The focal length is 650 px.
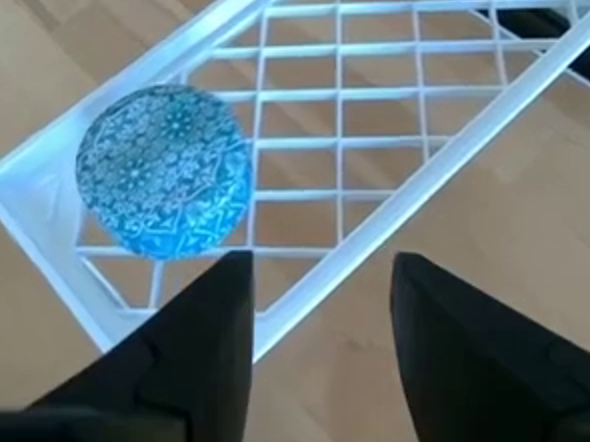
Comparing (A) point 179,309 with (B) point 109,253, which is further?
(B) point 109,253

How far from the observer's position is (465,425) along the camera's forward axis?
8.0 centimetres

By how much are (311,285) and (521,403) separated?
177mm

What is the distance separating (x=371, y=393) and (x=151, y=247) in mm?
191

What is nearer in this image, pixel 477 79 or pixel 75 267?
pixel 75 267

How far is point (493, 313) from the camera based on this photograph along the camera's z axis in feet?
0.27

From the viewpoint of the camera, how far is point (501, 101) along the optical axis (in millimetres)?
268

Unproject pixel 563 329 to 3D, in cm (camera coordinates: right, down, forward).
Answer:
(15.1, 6.0, 37.8)

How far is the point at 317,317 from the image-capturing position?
39.1 centimetres

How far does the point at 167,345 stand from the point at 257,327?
0.17 metres

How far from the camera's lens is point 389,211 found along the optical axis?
0.824 feet

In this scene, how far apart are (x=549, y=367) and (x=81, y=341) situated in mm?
365

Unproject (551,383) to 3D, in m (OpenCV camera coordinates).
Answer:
(0.025, 0.016, 0.066)

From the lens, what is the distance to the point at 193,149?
0.23m

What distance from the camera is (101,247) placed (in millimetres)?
263

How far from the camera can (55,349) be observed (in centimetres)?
39.3

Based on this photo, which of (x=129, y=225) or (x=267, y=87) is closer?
(x=129, y=225)

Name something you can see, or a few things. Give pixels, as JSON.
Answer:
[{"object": "white rack", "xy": [293, 85]}]
